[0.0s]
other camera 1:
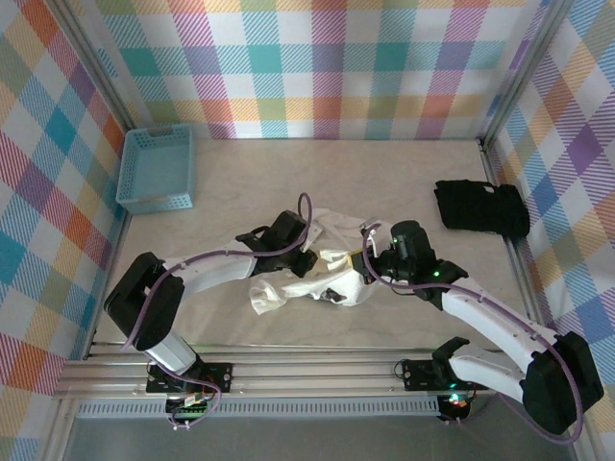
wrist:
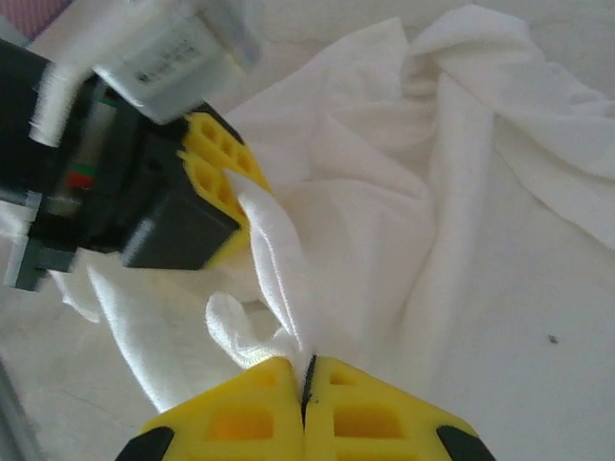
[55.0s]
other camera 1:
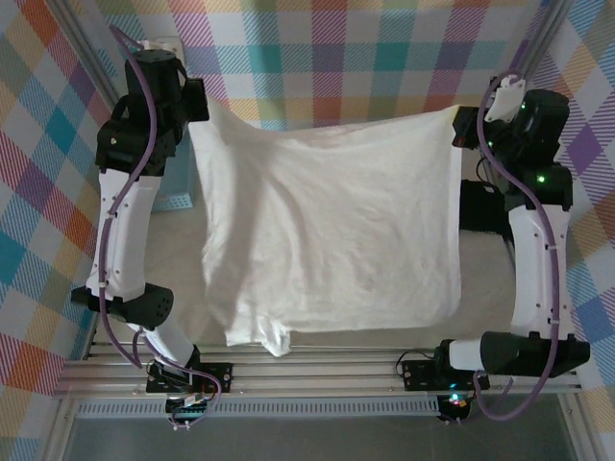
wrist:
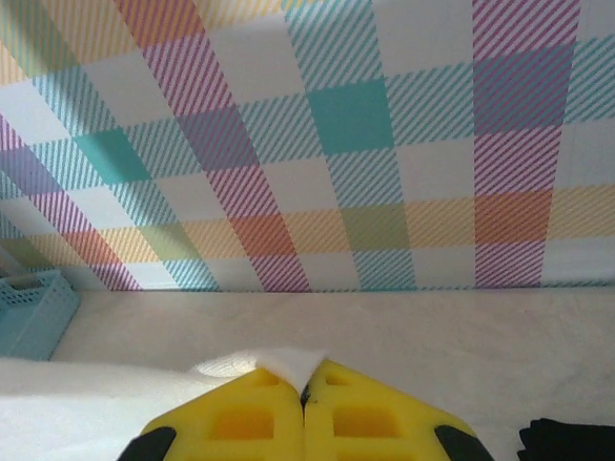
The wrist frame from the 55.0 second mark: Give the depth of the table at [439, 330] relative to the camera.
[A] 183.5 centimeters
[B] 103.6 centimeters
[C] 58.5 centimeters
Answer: C
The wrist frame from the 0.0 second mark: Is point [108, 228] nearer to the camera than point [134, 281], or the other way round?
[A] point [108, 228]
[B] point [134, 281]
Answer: A
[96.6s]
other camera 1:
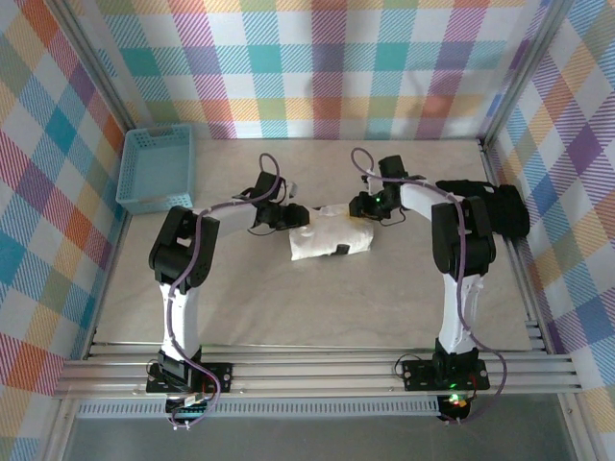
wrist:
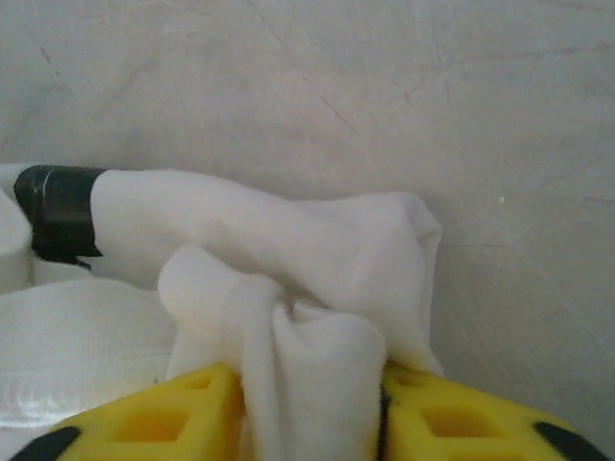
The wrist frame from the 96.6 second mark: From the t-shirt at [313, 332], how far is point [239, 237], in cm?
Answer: 3.1 centimeters
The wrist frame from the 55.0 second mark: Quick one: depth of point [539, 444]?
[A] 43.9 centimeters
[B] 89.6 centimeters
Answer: A
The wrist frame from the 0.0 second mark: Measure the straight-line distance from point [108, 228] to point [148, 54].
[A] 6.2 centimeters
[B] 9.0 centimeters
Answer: B
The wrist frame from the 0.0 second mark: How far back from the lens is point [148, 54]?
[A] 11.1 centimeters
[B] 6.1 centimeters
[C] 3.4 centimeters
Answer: A
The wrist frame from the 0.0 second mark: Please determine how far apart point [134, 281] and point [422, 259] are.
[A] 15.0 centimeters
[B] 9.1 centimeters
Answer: A
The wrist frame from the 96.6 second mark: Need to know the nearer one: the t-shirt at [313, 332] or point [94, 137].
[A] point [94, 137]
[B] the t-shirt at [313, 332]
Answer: B
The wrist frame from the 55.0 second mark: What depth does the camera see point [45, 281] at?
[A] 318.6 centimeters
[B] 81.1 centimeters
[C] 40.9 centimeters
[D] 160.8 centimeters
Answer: B
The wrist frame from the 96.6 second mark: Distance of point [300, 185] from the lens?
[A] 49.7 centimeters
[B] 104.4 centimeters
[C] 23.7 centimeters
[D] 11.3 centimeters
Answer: D
